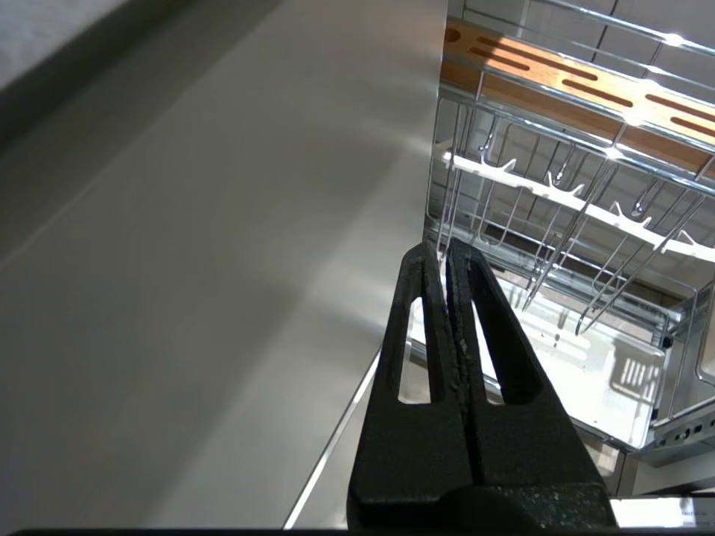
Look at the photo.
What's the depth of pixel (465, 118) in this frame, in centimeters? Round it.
About 47 cm.
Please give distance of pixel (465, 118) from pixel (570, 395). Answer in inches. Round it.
About 18 in.
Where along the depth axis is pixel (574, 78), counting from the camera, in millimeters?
About 401 mm.
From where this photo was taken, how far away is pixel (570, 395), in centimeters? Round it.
About 69 cm.
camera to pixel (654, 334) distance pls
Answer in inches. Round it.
About 28 in.
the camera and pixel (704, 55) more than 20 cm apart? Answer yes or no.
Yes.
